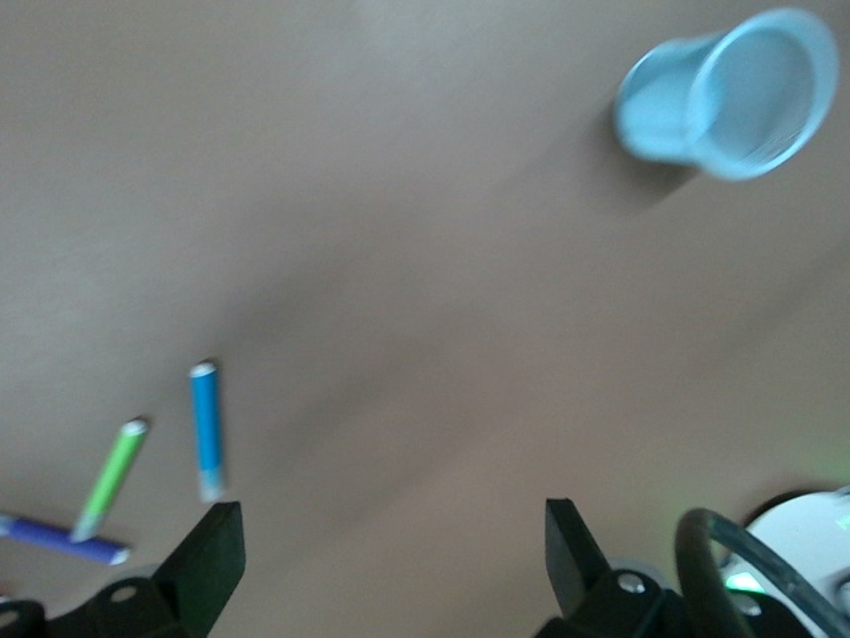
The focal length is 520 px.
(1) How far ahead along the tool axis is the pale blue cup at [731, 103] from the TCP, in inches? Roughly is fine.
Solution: The remaining forward travel before the fingers are even with the pale blue cup at [731, 103] is 9 in.
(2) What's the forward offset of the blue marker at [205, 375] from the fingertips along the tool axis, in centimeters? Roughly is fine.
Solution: Along where the gripper points, the separation between its tips and the blue marker at [205, 375] is 25 cm.
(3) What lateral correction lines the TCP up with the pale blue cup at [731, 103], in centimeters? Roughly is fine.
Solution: The arm's lateral step to align the jaws with the pale blue cup at [731, 103] is 24 cm to the right.
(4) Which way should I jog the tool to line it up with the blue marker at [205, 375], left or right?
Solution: The blue marker at [205, 375] lies to the gripper's left.
